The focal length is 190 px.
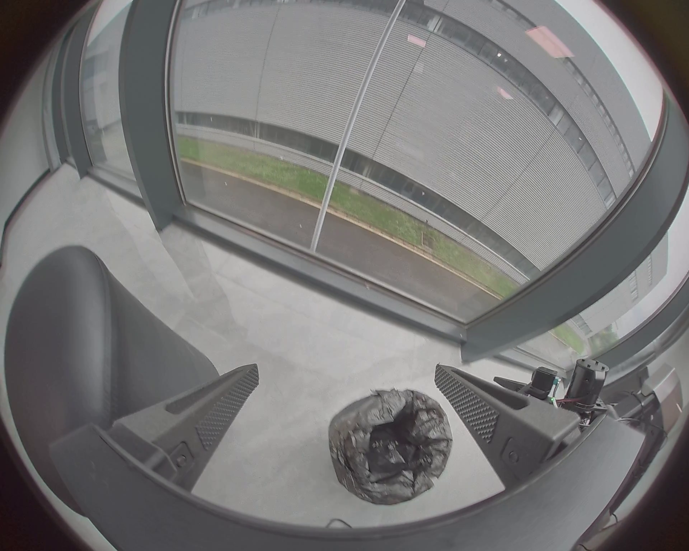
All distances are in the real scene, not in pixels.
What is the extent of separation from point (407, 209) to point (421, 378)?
0.587m

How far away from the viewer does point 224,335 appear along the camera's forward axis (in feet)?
1.612

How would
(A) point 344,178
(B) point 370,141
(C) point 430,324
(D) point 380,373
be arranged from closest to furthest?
(B) point 370,141, (A) point 344,178, (D) point 380,373, (C) point 430,324

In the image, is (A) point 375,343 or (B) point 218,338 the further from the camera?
(A) point 375,343

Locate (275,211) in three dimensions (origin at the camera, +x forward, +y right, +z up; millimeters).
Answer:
(592, -237, 222)

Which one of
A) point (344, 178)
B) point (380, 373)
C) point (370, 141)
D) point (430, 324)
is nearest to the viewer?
point (370, 141)

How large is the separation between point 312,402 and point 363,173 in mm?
642

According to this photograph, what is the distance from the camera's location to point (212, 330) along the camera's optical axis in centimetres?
48.6

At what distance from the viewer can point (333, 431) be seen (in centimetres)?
29.2

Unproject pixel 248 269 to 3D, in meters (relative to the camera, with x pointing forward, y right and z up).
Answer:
(0.643, -0.357, 0.024)

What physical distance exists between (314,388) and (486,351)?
2.137 ft

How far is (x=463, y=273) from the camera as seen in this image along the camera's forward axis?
1.879 ft

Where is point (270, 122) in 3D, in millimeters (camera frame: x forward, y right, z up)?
(377, -195, 401)

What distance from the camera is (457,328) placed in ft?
2.399

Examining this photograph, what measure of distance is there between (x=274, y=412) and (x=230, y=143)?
2.612 ft

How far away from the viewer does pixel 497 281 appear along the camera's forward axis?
1.800 feet

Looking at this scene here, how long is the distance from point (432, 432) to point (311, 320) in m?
0.474

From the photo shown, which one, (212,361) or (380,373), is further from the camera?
(380,373)

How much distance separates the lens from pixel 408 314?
69.9 centimetres

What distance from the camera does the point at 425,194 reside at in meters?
0.431

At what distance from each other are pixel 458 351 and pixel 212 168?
1.227 m

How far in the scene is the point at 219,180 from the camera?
544 mm
